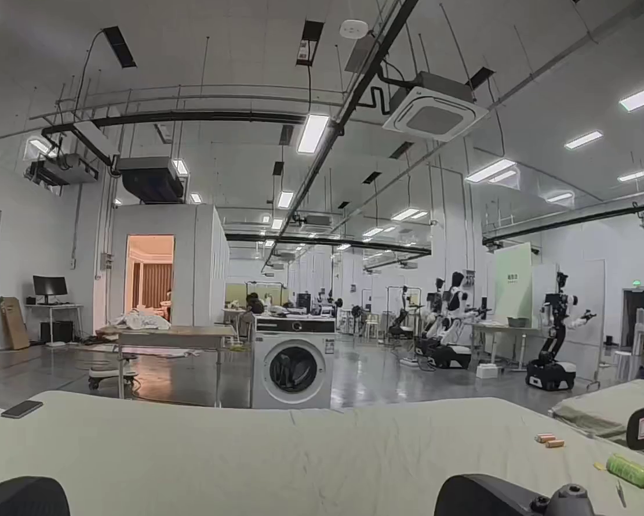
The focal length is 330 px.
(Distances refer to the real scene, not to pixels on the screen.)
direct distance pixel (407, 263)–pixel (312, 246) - 279.6cm.
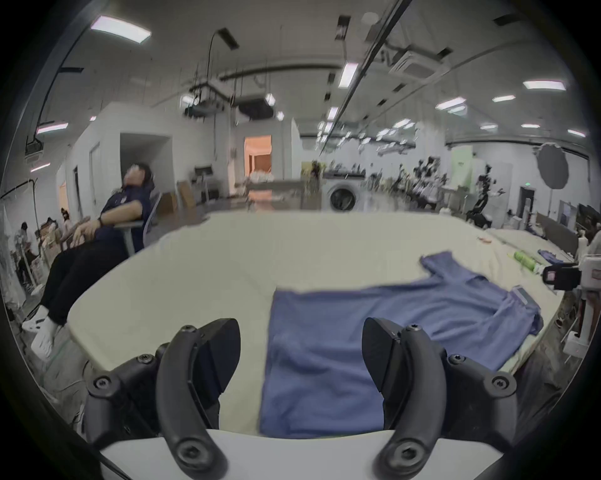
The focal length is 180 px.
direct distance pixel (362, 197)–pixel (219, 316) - 230.7cm.
